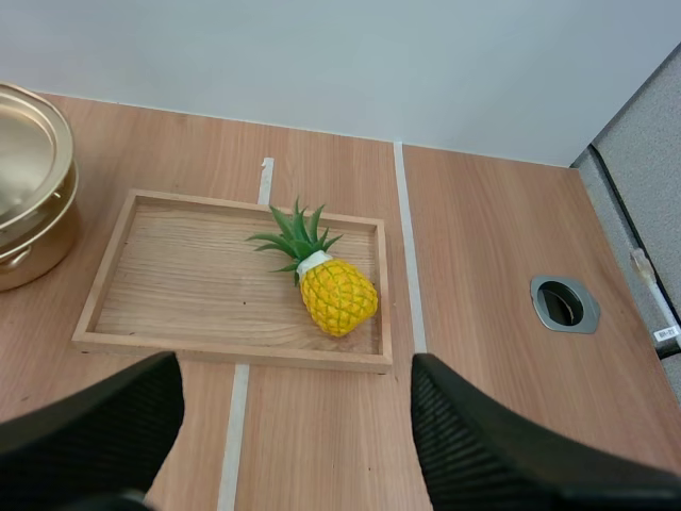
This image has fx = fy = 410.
the tray at [160, 309] or the spot at [522, 426] farther away: The tray at [160, 309].
the spot at [505, 262] camera distance: 475 mm.
depth reading for the pineapple at [332, 292]: 342 mm.
farther object (the spot at [415, 44] | the spot at [371, 176]): The spot at [371, 176].
the spot at [454, 146] range from camera: 557 mm.
